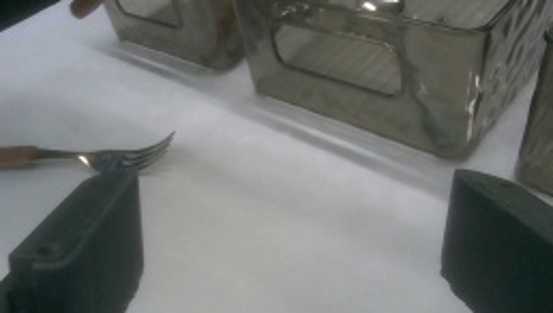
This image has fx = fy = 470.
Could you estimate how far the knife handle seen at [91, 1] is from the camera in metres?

0.236

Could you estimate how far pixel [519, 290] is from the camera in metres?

0.080

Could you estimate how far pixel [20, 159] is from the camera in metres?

0.304

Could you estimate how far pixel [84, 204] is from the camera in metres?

0.079

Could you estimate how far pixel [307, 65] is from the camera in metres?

0.272

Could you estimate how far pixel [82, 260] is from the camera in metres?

0.067

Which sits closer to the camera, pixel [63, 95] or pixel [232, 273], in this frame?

pixel [232, 273]

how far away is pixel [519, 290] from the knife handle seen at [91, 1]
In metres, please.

0.231

